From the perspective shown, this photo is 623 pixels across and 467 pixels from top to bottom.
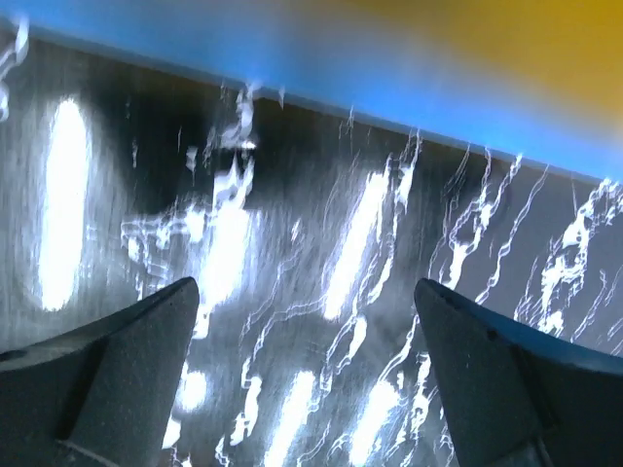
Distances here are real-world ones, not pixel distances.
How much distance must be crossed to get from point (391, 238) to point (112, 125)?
0.149 meters

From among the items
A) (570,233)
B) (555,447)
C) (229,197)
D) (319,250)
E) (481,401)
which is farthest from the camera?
(570,233)

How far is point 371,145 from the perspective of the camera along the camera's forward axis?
0.615ft

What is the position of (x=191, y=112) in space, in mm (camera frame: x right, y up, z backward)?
(-50, 51, -155)

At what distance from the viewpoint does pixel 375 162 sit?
0.193 metres

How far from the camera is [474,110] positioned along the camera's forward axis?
0.646 ft

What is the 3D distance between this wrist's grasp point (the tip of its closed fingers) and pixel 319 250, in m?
0.057

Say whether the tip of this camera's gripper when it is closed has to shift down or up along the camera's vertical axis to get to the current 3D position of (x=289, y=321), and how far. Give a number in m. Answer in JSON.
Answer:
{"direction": "down", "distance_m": 0.029}

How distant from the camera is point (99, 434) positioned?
3.15 inches

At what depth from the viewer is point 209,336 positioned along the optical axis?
0.206 meters

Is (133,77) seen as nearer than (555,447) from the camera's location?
No

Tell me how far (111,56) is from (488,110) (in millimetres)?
178

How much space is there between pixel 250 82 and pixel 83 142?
70mm

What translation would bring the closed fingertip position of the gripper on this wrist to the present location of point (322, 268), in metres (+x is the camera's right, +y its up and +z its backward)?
(0.007, 0.002, -0.061)

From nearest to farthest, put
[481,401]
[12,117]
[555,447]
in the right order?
[555,447] → [481,401] → [12,117]

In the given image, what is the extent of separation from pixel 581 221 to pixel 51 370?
1.021 ft

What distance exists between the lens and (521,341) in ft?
0.276

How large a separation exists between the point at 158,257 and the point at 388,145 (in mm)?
125

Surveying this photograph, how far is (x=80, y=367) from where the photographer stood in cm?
7.3

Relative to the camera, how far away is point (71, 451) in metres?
0.072

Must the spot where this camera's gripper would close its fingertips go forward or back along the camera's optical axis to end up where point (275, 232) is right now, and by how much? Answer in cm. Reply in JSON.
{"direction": "forward", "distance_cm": 4.2}

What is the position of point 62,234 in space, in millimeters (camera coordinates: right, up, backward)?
(-106, 1, -159)

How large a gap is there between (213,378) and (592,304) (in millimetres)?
311

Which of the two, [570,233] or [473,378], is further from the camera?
[570,233]

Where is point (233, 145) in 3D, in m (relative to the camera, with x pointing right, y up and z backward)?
(-0.035, 0.040, -0.166)

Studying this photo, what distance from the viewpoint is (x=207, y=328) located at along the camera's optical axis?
20.3cm

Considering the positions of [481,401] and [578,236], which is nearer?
[481,401]
